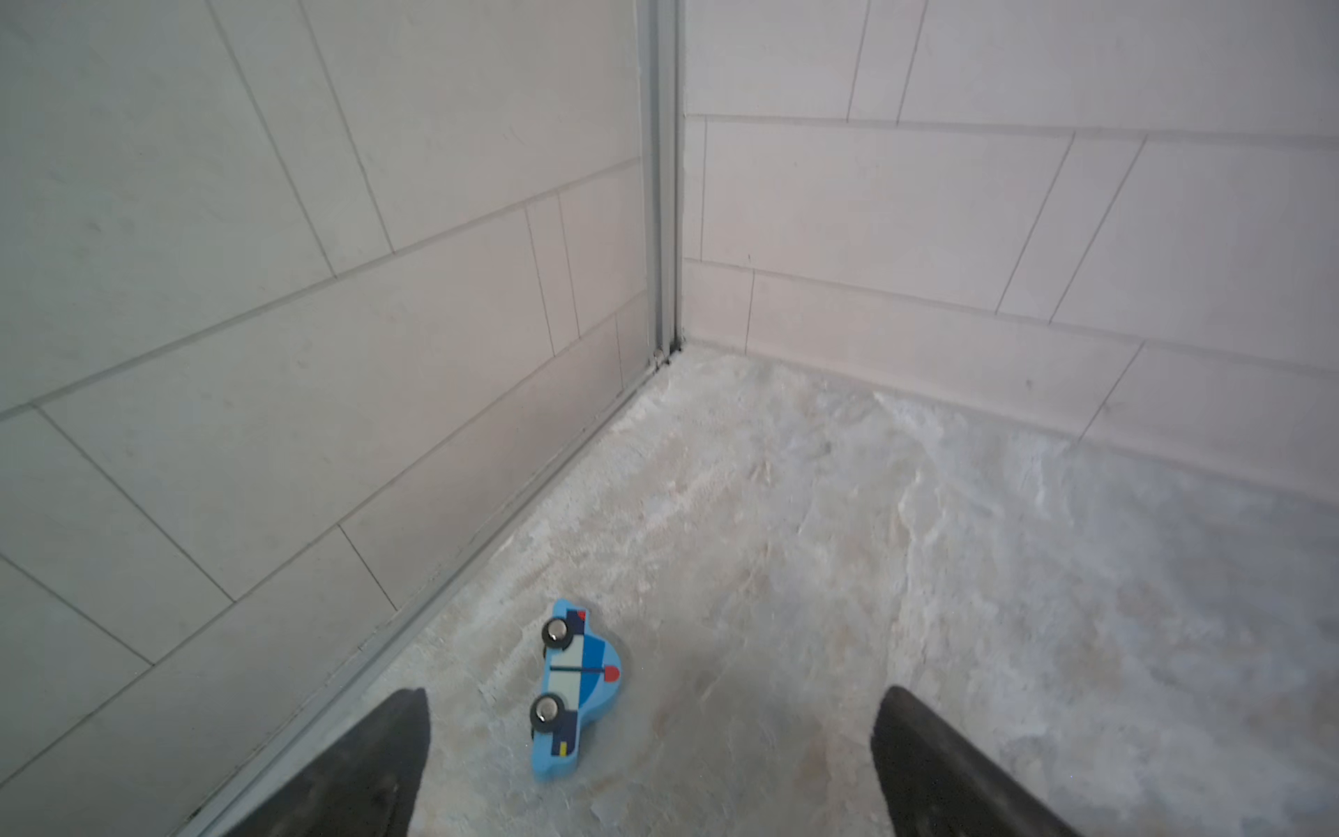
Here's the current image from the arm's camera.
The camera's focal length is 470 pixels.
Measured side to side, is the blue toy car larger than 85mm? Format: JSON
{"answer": false}

